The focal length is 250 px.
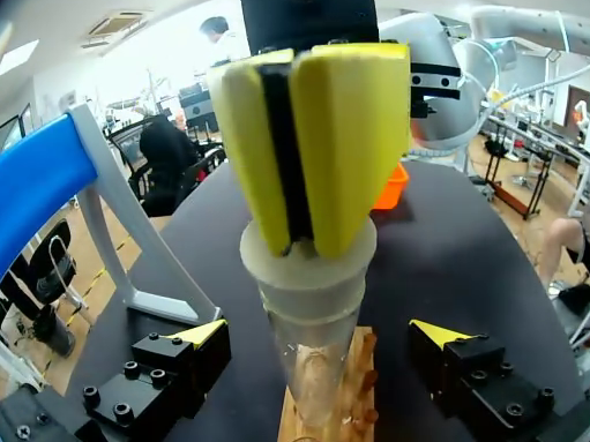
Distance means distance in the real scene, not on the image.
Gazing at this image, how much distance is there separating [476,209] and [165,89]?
3615 millimetres

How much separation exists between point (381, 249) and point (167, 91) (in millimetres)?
3565

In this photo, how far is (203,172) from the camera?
118.5 centimetres

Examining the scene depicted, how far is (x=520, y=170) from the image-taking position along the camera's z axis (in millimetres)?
2401

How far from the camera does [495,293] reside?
244 millimetres

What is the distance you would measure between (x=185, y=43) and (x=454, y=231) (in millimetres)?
4812

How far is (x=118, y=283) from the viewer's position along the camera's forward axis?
0.263 m

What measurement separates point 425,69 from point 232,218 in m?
0.412

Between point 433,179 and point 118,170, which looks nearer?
point 118,170

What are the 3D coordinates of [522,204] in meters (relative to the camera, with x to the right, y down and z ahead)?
(2.086, -0.192, 1.539)

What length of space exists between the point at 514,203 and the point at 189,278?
8.527 ft

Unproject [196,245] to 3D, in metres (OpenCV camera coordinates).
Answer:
(-0.171, 0.040, 0.401)

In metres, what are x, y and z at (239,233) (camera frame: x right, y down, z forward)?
(-0.095, 0.021, 0.414)

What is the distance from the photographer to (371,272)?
315 mm

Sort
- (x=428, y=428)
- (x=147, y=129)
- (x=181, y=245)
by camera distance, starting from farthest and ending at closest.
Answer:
(x=147, y=129), (x=181, y=245), (x=428, y=428)

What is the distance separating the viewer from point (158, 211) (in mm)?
1143

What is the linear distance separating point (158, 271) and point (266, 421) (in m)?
0.289

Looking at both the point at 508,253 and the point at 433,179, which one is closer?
the point at 508,253

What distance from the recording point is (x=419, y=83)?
92 millimetres

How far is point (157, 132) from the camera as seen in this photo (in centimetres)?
95.0

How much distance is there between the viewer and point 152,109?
212.1 centimetres

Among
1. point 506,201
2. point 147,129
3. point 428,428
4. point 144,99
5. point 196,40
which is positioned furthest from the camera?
point 196,40

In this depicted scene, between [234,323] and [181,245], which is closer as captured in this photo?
[234,323]
